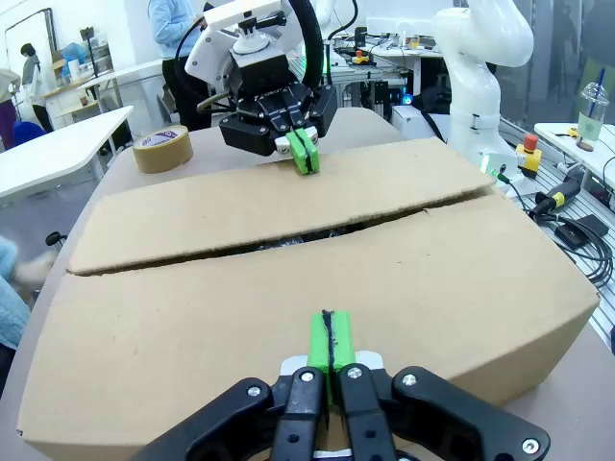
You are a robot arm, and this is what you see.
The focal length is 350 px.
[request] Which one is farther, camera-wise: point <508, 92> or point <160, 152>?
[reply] Point <508, 92>
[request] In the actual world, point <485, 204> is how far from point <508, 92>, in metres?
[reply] ~3.79 meters
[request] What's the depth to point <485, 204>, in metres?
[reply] ~0.24 meters
